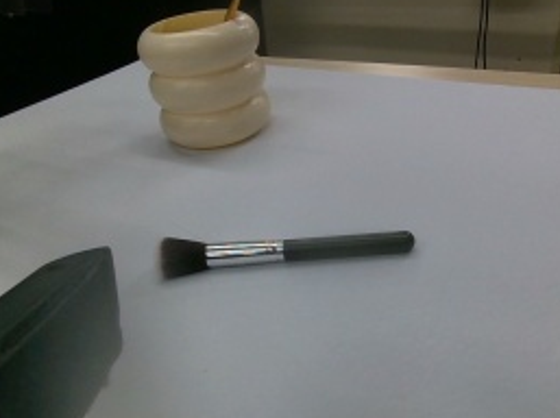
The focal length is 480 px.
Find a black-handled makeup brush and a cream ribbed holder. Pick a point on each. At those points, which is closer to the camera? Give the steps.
Black-handled makeup brush: pixel (192, 257), depth ≈ 27.5 cm
Cream ribbed holder: pixel (195, 48), depth ≈ 36.2 cm
Depths: 27.5 < 36.2
Closer: black-handled makeup brush
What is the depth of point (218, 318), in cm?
24.4
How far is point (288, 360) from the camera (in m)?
0.217
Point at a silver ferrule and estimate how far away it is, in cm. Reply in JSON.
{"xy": [234, 253], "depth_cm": 27.4}
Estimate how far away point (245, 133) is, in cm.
41.2
